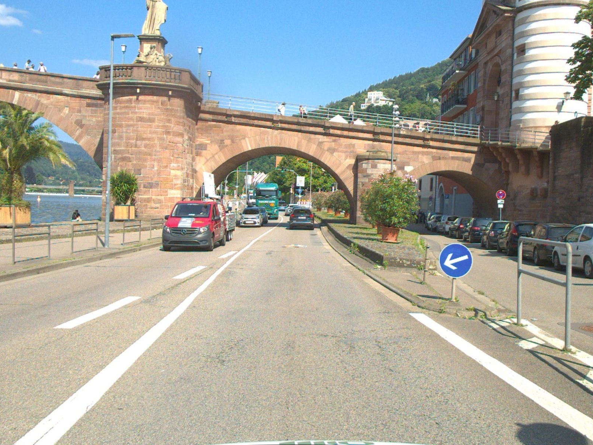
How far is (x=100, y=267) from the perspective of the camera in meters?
16.4

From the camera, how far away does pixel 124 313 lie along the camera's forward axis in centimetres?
928

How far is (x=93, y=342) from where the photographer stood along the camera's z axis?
711 centimetres

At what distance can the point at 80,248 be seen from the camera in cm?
2058

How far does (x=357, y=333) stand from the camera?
26.0 ft

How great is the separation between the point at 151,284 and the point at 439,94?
67.8 meters

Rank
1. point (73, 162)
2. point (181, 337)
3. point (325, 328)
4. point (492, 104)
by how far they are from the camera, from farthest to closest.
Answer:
point (492, 104), point (73, 162), point (325, 328), point (181, 337)

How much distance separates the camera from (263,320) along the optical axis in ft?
28.8

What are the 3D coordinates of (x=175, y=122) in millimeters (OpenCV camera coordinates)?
(-7826, -6118, 38521)

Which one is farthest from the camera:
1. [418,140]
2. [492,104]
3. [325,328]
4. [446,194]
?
[446,194]

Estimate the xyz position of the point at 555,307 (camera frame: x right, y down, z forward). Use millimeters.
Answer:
(4660, 1456, 10815)

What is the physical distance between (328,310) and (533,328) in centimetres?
306

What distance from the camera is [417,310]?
9.92 metres

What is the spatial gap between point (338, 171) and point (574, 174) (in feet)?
63.0

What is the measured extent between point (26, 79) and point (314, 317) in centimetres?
4096

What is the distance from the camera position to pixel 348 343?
7.31m

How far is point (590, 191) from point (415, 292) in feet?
53.7

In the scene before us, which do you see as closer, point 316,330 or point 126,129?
point 316,330

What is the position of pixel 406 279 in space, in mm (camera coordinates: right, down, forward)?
(2584, 1270, 14031)

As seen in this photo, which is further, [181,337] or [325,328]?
[325,328]

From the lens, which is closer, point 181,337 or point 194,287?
point 181,337

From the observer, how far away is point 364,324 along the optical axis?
28.1ft

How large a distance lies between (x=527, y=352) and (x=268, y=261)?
39.8ft
